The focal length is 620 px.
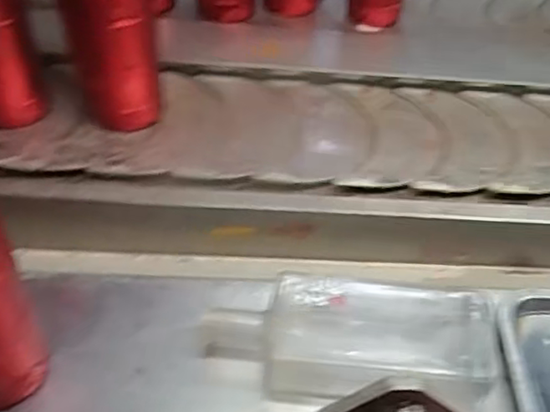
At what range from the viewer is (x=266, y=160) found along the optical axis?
0.648 m

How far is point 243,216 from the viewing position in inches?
23.10

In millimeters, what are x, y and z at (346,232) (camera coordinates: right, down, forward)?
(69, 26, 583)

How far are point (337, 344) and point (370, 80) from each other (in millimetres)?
395

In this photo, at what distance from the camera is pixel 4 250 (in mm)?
411

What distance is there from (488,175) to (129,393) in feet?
1.313

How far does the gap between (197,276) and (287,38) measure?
405mm

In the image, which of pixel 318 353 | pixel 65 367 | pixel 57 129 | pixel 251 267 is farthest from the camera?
pixel 57 129

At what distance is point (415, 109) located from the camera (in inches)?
27.90

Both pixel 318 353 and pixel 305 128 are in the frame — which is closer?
pixel 318 353

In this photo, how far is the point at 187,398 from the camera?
47.6 centimetres

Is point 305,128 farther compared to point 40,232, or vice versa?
point 305,128

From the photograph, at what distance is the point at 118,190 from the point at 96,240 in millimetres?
58

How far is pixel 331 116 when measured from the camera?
705mm

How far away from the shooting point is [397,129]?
681mm

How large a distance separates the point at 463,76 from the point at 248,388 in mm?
487

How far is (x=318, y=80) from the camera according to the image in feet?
2.466

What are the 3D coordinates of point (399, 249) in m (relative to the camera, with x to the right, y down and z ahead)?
(0.123, 0.043, 0.594)

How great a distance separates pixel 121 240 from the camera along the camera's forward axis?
0.628 meters

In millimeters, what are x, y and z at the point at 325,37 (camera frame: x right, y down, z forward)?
(67, -208, 795)

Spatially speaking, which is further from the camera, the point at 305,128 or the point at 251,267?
the point at 305,128

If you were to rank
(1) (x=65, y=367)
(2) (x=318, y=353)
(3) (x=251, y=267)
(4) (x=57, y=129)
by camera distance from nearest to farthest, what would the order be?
(2) (x=318, y=353) → (1) (x=65, y=367) → (3) (x=251, y=267) → (4) (x=57, y=129)

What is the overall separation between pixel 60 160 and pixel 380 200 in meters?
0.311
